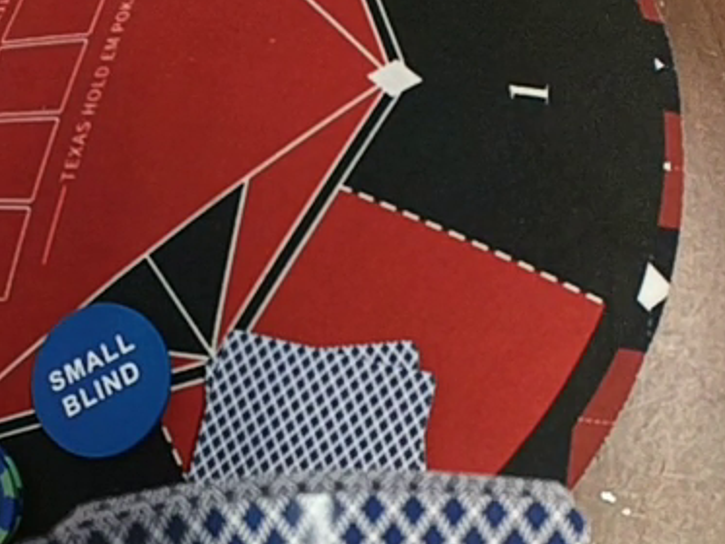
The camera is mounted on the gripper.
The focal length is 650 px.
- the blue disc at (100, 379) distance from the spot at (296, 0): 152 millimetres
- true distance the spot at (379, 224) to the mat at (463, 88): 57 millimetres
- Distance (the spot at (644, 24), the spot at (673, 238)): 87 millimetres
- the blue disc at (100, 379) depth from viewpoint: 186 millimetres
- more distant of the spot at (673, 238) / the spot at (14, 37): the spot at (14, 37)
